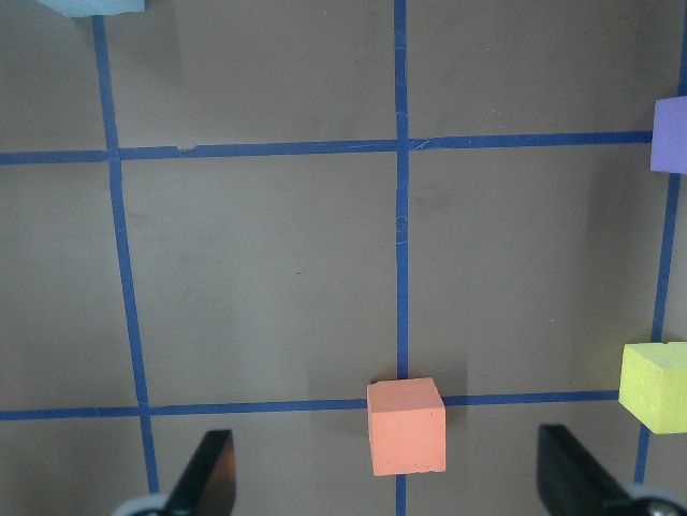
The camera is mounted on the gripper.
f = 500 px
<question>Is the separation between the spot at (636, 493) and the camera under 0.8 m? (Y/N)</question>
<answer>Y</answer>
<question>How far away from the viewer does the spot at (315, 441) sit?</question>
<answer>approximately 47.9 cm</answer>
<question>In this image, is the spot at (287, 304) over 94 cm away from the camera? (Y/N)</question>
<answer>N</answer>
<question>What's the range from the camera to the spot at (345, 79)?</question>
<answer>approximately 40.8 cm</answer>
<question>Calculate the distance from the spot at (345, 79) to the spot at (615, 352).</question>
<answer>approximately 34.8 cm</answer>
